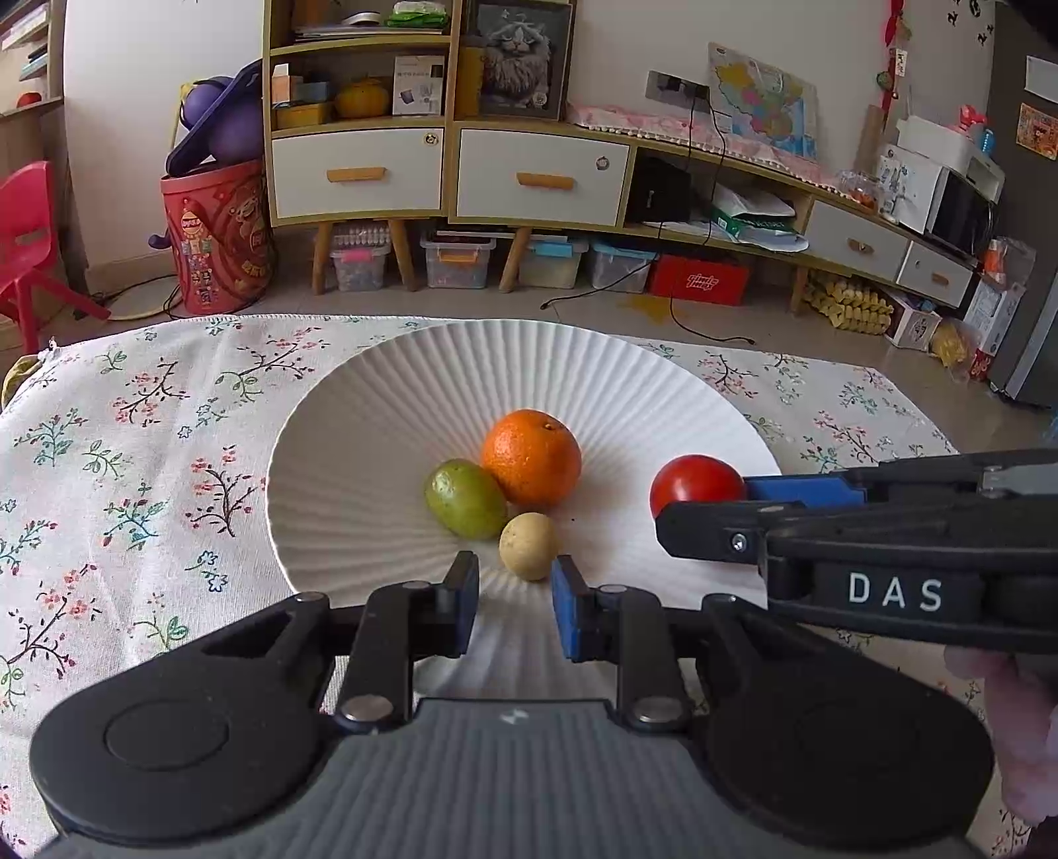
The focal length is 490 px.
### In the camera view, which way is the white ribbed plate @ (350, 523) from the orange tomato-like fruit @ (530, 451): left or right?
Left.

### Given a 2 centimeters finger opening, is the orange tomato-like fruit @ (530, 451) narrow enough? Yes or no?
No.

